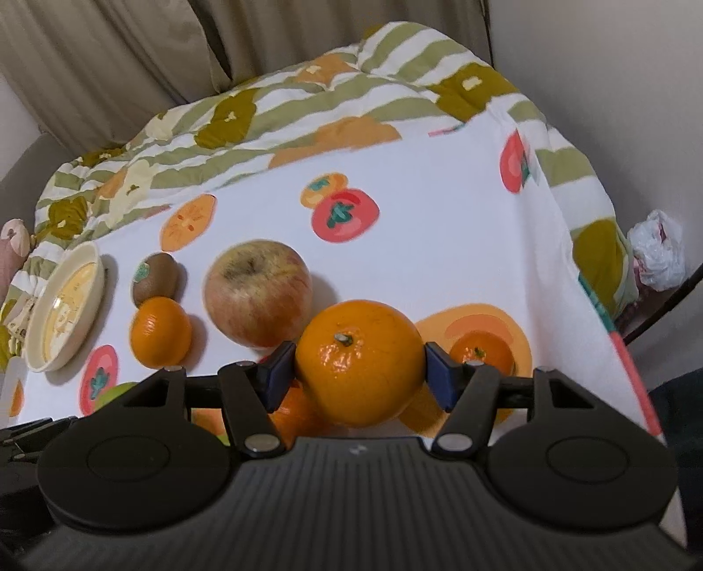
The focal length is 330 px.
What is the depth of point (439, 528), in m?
0.035
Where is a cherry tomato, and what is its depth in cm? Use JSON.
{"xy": [347, 213], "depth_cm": 28.0}
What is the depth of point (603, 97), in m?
0.530
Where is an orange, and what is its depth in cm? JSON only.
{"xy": [360, 355], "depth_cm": 11.5}
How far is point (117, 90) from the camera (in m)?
1.033
